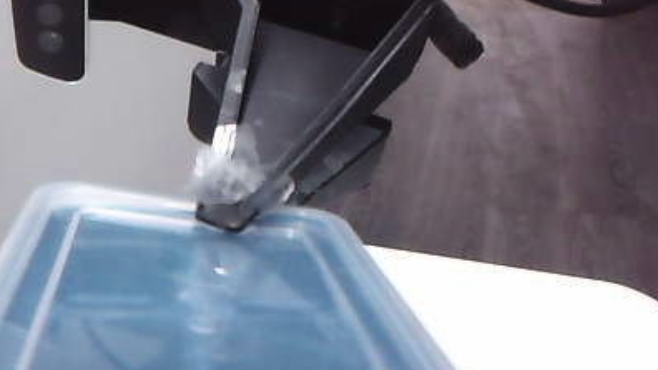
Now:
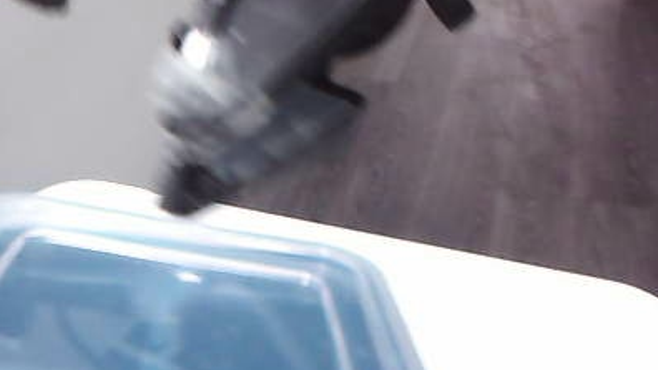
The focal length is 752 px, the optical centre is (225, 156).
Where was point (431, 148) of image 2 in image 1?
[420, 167]
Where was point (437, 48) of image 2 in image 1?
[424, 72]
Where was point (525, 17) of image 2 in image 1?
[506, 37]
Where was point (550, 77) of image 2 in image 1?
[534, 93]
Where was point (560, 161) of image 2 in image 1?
[548, 175]
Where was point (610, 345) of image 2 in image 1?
[600, 339]
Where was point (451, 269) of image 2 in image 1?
[446, 274]
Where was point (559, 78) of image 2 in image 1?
[542, 95]
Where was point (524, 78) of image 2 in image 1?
[508, 96]
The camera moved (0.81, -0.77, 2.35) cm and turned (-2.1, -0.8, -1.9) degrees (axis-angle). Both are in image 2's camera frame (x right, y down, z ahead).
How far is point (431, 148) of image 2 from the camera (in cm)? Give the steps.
Match in image 1: (420, 167)
Lens distortion: small
Corrected for the turn = (420, 167) rotated by (2.1, 0.8, 1.9) degrees = (431, 146)
Disparity in y = 146 - 148 = -2 px, too small to triangulate
Estimated depth: about 193.7 cm
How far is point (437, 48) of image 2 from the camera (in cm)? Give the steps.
Match in image 1: (424, 72)
Lens distortion: small
Corrected for the turn = (424, 72) rotated by (2.1, 0.8, 1.9) degrees = (439, 50)
Disparity in x = 439 - 437 = 2 px, too small to triangulate
Estimated depth: about 247.2 cm
